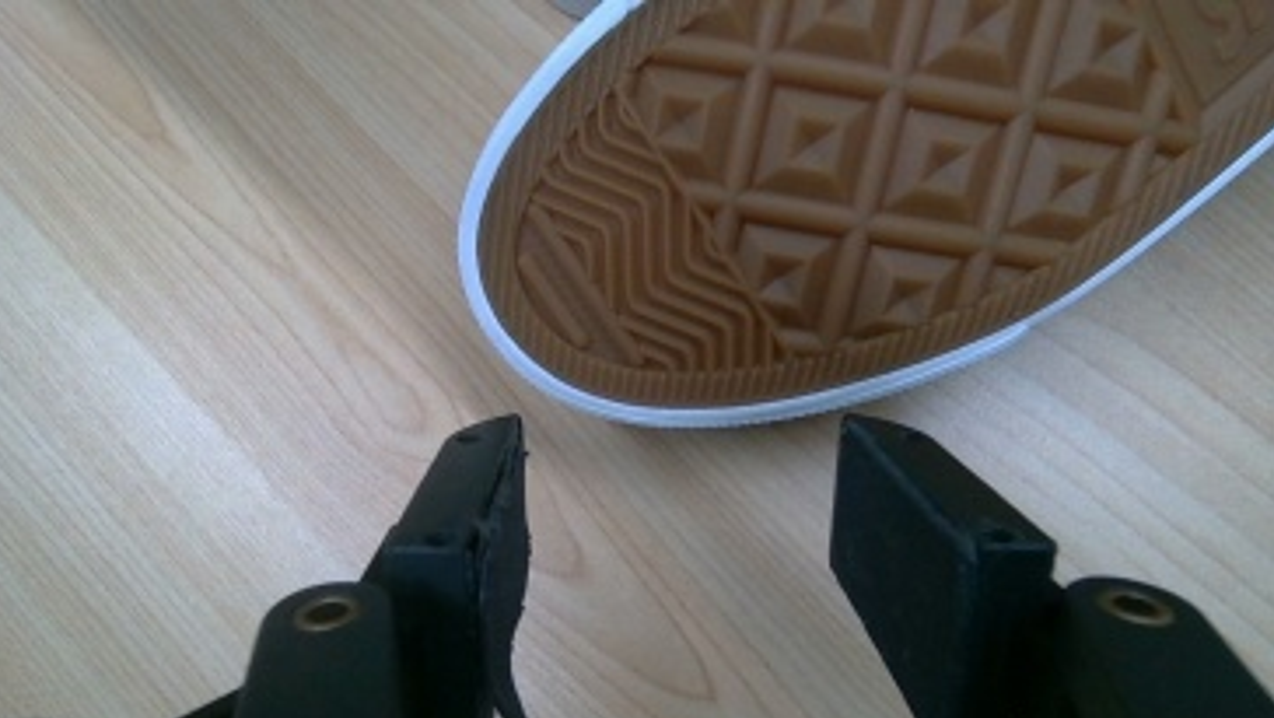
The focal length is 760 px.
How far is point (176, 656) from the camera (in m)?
0.171
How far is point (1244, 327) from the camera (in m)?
0.176
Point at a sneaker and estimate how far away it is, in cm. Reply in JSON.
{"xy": [803, 190], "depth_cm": 13.7}
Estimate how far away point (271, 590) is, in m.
0.173
